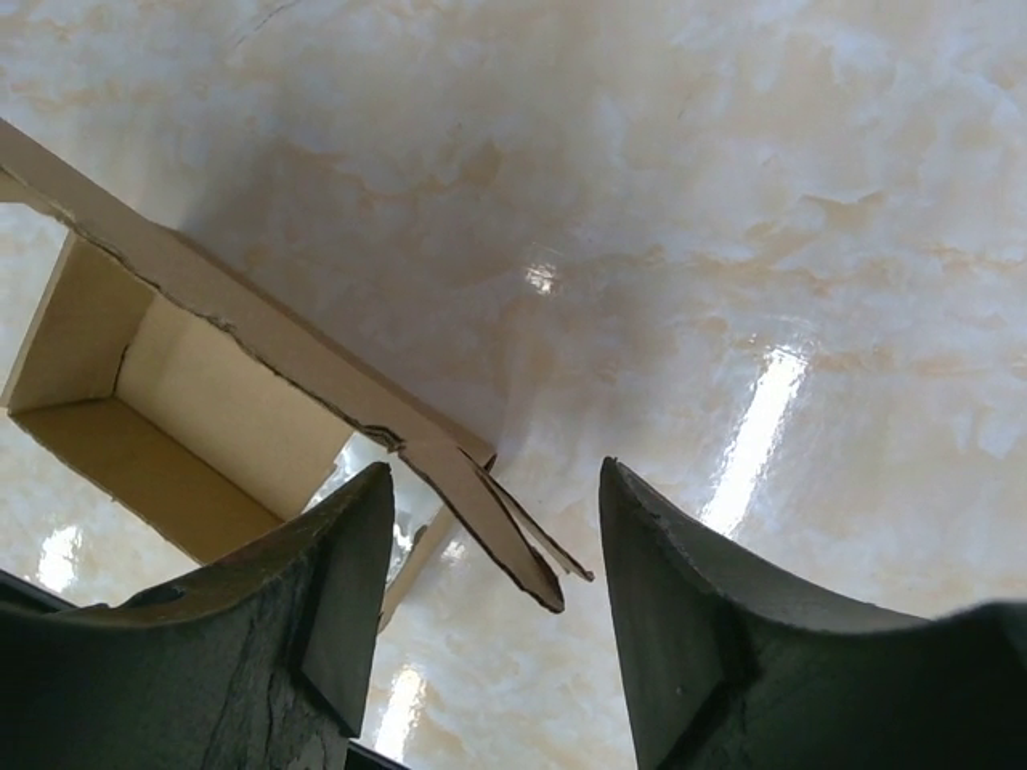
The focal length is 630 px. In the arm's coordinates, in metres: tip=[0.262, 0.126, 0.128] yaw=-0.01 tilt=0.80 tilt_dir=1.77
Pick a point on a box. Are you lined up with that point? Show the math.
Box: pixel (169, 384)
Going straight down, the gripper lands at: (559, 414)
Offset right in the image: about -0.188 m
Offset up in the image: about 0.007 m
Image right, in the arm's axes = (cos(yaw), sin(yaw)) = (cos(-0.01), sin(-0.01)) = (1.000, -0.010)
Image up, in the arm's axes = (-sin(yaw), cos(yaw)) = (0.010, 1.000)
Move = offset right * image right + offset up * image up = -0.188 * (1.000, -0.010) + 0.007 * (0.010, 1.000) = (-0.188, 0.009) m
Target = tip + move = (0.262, 0.126) + (-0.188, 0.009) = (0.074, 0.135) m
Length of the move = sqrt((-0.188)^2 + 0.009^2) = 0.188 m
Lined up (within 0.02 m)? 0.188 >= 0.02, so no
